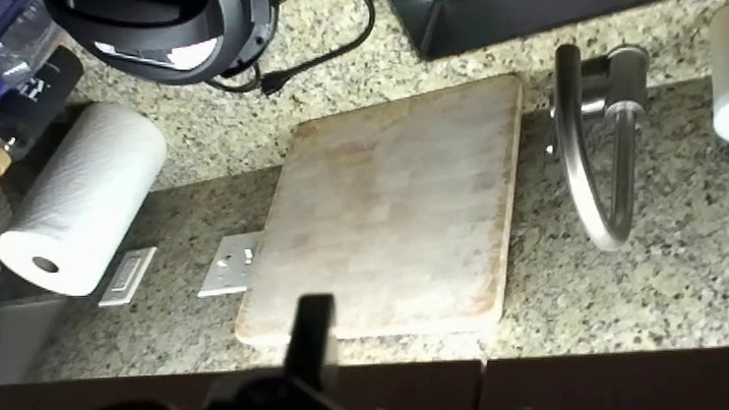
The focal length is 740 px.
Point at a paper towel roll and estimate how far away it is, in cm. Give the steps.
Position in the image: (58, 243)
Edges: (34, 283), (133, 111)
Span in pixels = sqrt((133 - 34)^2 + (283 - 111)^2) = 198 px
True span ≈ 31.9 cm
Distance from the camera = focal length * true span / span in pixels = 740 * 31.9 / 198 = 119.2 cm
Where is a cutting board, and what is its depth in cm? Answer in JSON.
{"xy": [387, 223], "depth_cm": 97.6}
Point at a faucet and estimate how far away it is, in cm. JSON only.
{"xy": [600, 85], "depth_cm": 94.4}
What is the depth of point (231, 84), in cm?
114.3
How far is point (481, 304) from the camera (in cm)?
83.8
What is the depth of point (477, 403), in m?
0.447
